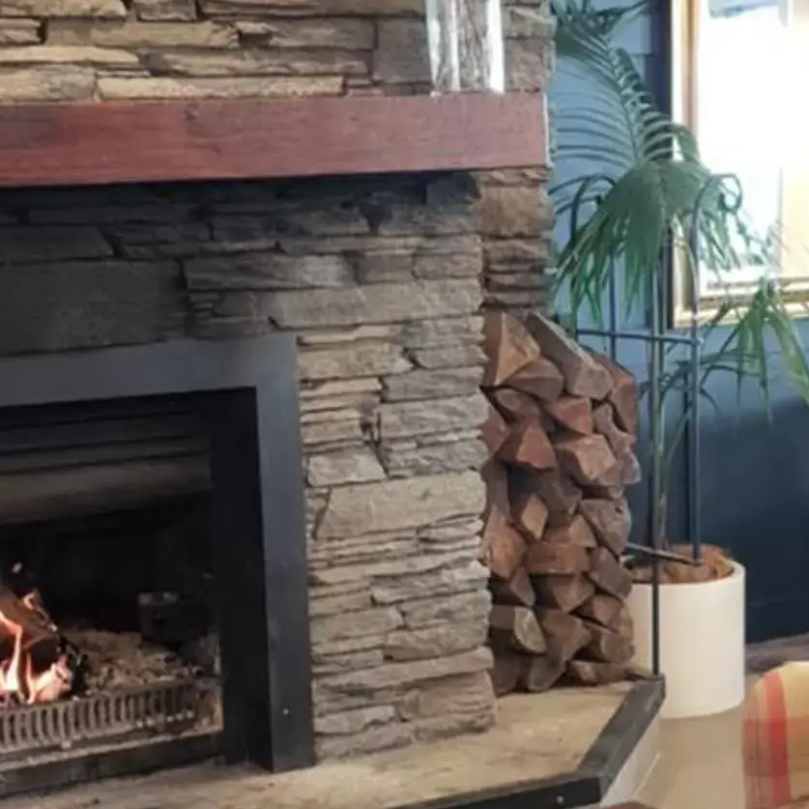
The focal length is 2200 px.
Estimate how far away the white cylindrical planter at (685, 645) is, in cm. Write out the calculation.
Edges: (710, 549), (710, 718)
Physical size ≈ 38.9 cm
Size in pixels = 718 − 549 = 169 px
Distance from the camera = focal length × physical size ÷ size in pixels = 2200 × 38.9 ÷ 169 = 506.4 cm
